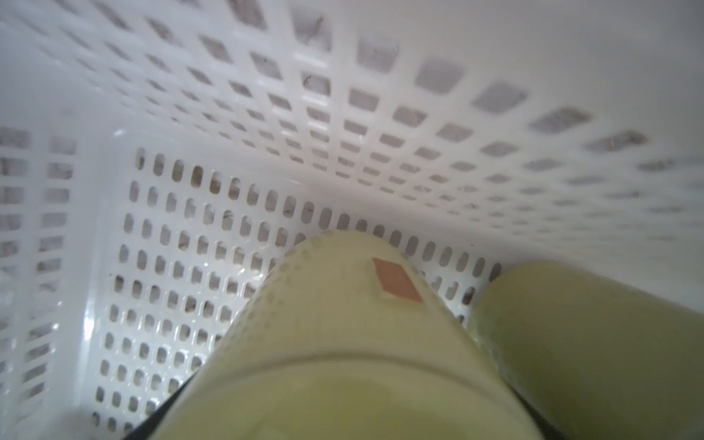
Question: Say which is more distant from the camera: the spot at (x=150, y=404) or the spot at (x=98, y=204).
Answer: spot at (x=150, y=404)

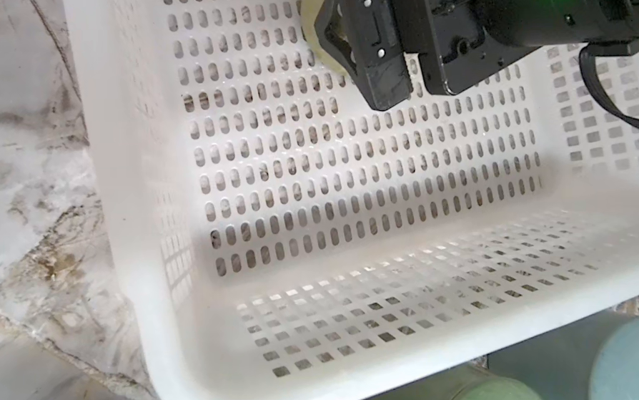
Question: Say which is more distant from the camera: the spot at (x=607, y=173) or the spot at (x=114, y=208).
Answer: spot at (x=607, y=173)

